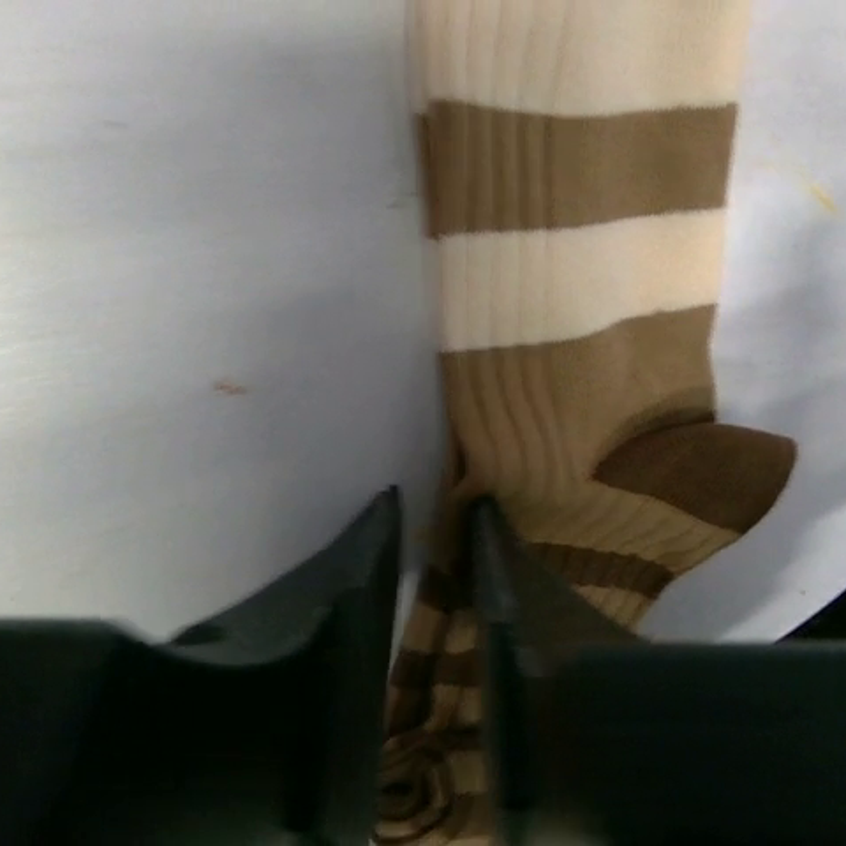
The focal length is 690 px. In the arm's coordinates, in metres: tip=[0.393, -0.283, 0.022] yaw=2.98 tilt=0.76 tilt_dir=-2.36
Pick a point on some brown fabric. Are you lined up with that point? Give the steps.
Brown fabric: pixel (520, 171)
Where the gripper would land if it went straight down: (421, 497)
Error right in the picture ≈ 0.018 m
Error up in the picture ≈ 0.070 m
Picture right, in the arm's axes = (cos(yaw), sin(yaw)) = (cos(2.98), sin(2.98)) = (-0.987, 0.161)
Picture up, in the arm's axes = (-sin(yaw), cos(yaw)) = (-0.161, -0.987)
Move = error right * picture right + error up * picture up = 0.018 * (-0.987, 0.161) + 0.070 * (-0.161, -0.987) = (-0.029, -0.066) m
New position = tip + move = (0.393, -0.283) + (-0.029, -0.066) = (0.364, -0.349) m
Length of the move = sqrt((-0.029)^2 + (-0.066)^2) = 0.072 m
Lined up (within 0.02 m)? 0.072 >= 0.02, so no
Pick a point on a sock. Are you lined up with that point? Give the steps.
Sock: pixel (575, 122)
Where the gripper would land if it went straight down: (421, 497)
Error right in the picture ≈ 0.031 m
Error up in the picture ≈ 0.080 m
Picture right, in the arm's axes = (cos(yaw), sin(yaw)) = (cos(2.98), sin(2.98)) = (-0.987, 0.161)
Picture up, in the arm's axes = (-sin(yaw), cos(yaw)) = (-0.161, -0.987)
Move = error right * picture right + error up * picture up = 0.031 * (-0.987, 0.161) + 0.080 * (-0.161, -0.987) = (-0.043, -0.074) m
New position = tip + move = (0.393, -0.283) + (-0.043, -0.074) = (0.350, -0.357) m
Length of the move = sqrt((-0.043)^2 + (-0.074)^2) = 0.086 m
Lined up (within 0.02 m)? 0.086 >= 0.02, so no
